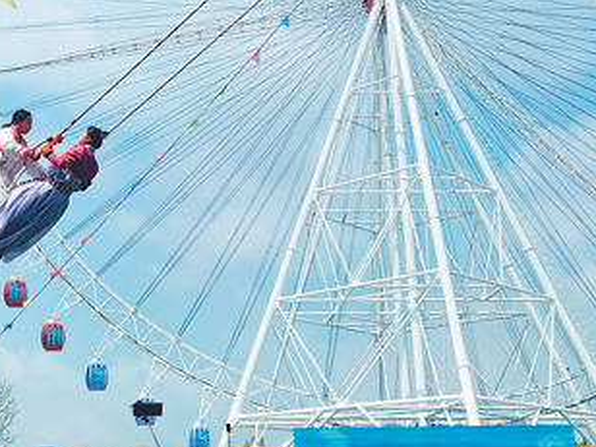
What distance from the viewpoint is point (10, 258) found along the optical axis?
8335mm

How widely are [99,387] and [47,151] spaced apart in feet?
45.9

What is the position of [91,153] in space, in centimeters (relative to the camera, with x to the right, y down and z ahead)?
(-210, -71, 835)

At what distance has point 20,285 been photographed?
21.0 meters

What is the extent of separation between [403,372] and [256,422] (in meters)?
4.09

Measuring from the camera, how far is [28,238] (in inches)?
324

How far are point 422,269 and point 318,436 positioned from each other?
5.10 m

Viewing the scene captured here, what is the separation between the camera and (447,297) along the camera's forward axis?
1795cm

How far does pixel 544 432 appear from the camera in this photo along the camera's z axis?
54.7 ft

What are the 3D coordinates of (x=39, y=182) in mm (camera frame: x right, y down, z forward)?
(-2561, -404, 8091)

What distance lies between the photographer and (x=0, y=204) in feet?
26.5

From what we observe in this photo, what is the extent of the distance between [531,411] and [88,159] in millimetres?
14489

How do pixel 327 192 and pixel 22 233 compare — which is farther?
pixel 327 192

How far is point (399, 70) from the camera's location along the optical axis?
21.3 meters

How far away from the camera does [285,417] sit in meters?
19.4

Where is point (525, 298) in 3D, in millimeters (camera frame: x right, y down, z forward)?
(5098, 1719, 19754)

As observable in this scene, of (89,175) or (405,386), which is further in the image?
(405,386)

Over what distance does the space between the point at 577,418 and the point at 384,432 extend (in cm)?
646

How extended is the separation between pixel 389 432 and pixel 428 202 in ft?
17.9

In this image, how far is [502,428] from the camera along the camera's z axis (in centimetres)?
1635
